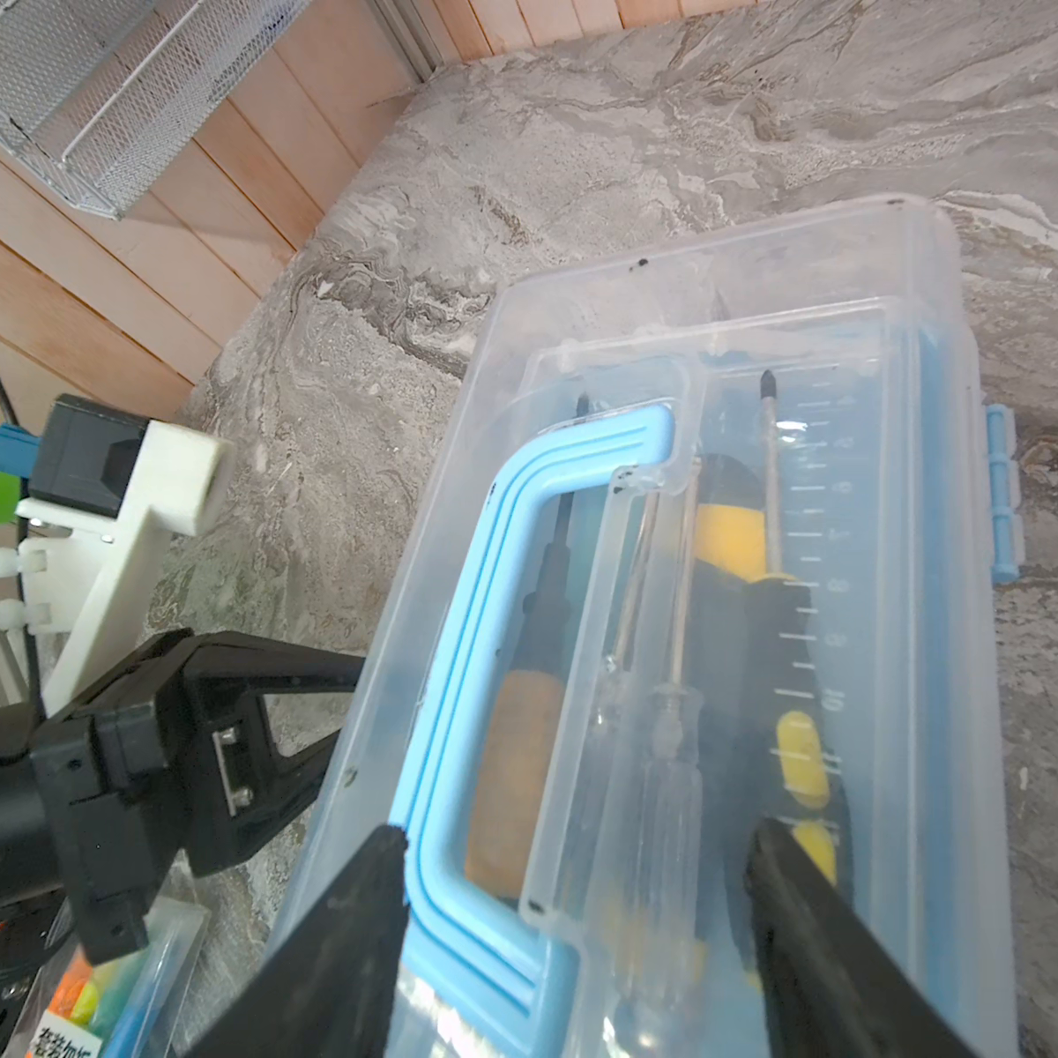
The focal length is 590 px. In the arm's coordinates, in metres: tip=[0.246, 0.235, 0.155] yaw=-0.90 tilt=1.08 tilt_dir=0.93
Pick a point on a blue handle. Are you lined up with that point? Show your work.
Blue handle: pixel (494, 967)
Going straight down, the gripper lands at: (750, 882)
Error right in the image ≈ -0.022 m
Error up in the image ≈ -0.015 m
Image right, in the arm's axes = (cos(yaw), sin(yaw)) = (cos(-0.90), sin(-0.90)) = (0.622, -0.783)
Image up, in the arm's axes = (-sin(yaw), cos(yaw)) = (0.783, 0.622)
Move = error right * image right + error up * image up = -0.022 * (0.622, -0.783) + (-0.015) * (0.783, 0.622) = (-0.025, 0.008) m
Target = tip + move = (0.246, 0.235) + (-0.025, 0.008) = (0.221, 0.243) m
Distance to move = sqrt((-0.025)^2 + 0.008^2) = 0.026 m
Lined up (within 0.02 m)? 0.026 >= 0.02, so no
